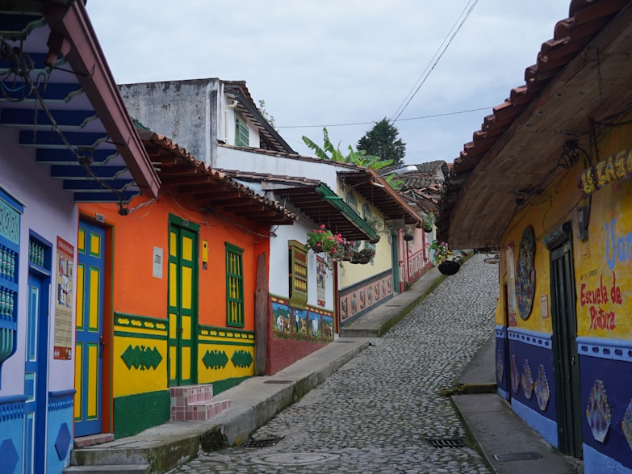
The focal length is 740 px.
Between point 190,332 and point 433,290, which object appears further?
point 433,290

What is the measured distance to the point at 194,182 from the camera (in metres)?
9.80

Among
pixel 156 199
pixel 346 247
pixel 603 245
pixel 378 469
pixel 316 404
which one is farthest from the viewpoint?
pixel 346 247

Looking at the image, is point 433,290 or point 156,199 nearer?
point 156,199

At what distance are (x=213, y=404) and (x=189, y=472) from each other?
2039 mm

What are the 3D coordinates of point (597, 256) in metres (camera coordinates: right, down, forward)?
(2.45, 0.17, 6.36)

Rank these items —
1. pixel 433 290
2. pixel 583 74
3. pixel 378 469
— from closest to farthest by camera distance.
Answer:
pixel 583 74, pixel 378 469, pixel 433 290

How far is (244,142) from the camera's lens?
21.4 metres

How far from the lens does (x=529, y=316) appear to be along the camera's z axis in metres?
9.59

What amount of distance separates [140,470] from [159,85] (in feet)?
48.9

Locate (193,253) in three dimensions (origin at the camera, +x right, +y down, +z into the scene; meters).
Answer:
(-1.79, 0.24, 10.83)

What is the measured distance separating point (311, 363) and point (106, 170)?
30.4 feet

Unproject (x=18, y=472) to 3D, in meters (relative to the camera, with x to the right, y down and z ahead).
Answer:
(-2.29, 1.81, 5.70)

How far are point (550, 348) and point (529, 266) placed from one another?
1471 mm

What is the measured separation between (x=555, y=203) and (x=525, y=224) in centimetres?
178

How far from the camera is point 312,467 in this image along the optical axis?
7.77m

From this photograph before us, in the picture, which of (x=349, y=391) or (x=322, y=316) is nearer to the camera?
(x=349, y=391)

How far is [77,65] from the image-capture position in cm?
422

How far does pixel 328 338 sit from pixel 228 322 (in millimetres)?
6764

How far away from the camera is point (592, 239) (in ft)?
21.3

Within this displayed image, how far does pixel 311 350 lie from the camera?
16.8 meters

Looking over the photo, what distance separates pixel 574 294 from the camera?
7.17 metres

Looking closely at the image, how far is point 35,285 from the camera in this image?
21.2 ft
